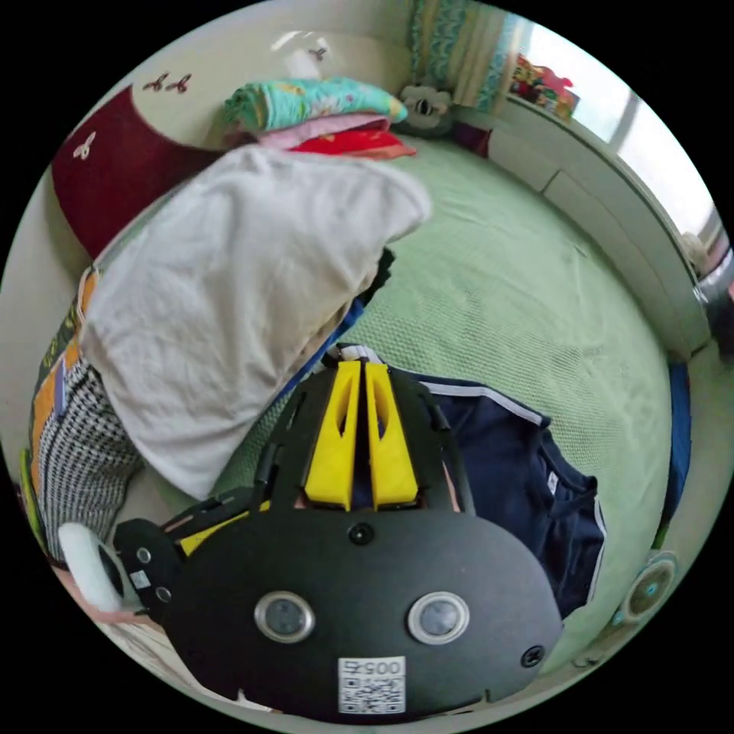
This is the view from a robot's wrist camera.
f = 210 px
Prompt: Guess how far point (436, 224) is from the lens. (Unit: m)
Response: 0.374

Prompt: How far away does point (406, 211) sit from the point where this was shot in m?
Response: 0.141

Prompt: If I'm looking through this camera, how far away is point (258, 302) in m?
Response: 0.135

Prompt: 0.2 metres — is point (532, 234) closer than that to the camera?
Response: No.

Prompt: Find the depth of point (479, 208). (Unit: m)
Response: 0.435

